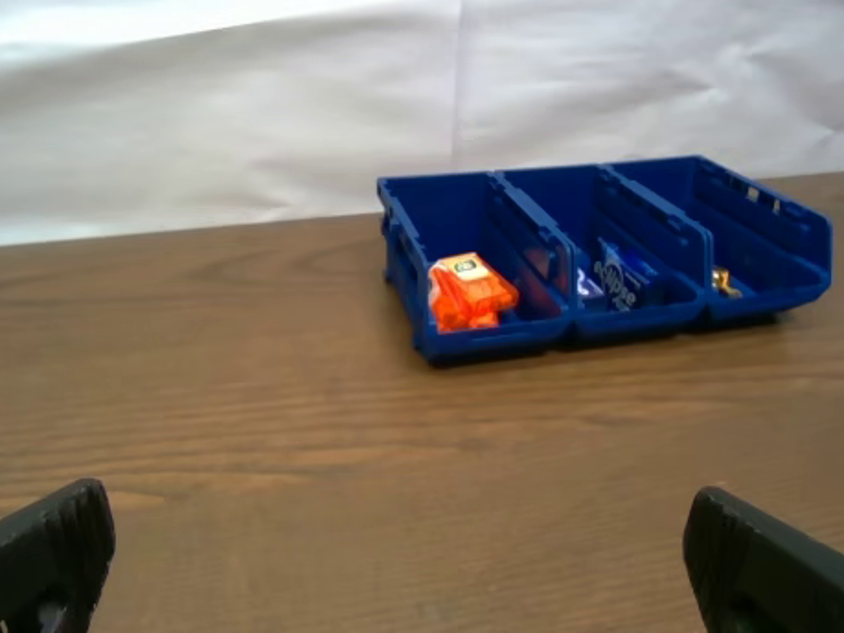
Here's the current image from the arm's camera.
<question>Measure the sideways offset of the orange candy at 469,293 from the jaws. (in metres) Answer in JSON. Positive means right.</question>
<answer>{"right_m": 0.038}</answer>
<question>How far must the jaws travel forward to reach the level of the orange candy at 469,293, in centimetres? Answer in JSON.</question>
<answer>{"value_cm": 30.1}</answer>
